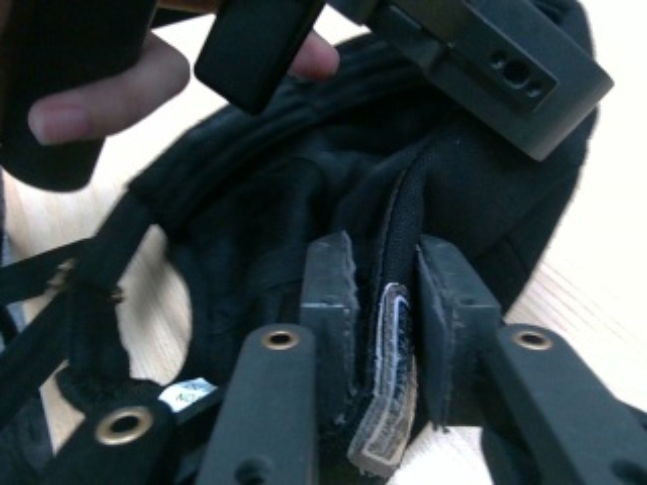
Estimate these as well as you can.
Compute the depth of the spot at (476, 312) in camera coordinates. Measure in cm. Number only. 7.2
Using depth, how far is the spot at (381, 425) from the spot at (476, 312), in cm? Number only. 2.7
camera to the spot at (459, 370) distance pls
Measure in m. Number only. 0.072
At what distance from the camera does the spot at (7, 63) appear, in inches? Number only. 5.0
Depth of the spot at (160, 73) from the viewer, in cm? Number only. 13.8
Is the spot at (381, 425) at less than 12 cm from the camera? Yes.
